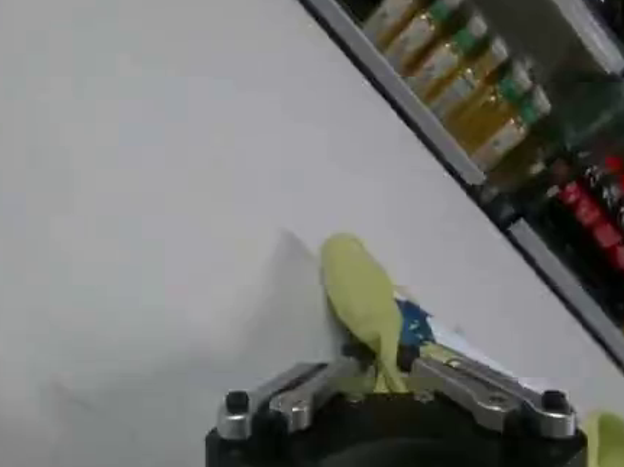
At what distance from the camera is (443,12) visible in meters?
0.970

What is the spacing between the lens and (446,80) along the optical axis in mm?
1015

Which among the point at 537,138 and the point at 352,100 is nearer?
the point at 352,100

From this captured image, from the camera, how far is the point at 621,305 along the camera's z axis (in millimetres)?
1120

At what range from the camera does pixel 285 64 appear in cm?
39.3

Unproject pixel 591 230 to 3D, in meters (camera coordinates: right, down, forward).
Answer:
(0.651, -0.007, 1.059)

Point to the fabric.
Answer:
(368, 310)

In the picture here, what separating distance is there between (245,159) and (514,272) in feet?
1.219

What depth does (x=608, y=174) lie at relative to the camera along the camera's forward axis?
101.0cm

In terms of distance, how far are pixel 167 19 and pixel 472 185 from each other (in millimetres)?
893

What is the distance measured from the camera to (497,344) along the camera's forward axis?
1.209 feet

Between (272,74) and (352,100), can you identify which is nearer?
(272,74)

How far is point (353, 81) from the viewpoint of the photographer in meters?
0.501

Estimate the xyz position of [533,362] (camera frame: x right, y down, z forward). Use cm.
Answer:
(19.6, 11.4, 40.6)

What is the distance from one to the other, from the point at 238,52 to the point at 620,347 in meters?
1.194

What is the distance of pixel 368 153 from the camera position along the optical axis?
0.411 metres

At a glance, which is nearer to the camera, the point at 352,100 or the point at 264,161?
the point at 264,161

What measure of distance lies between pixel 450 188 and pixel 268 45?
262 millimetres
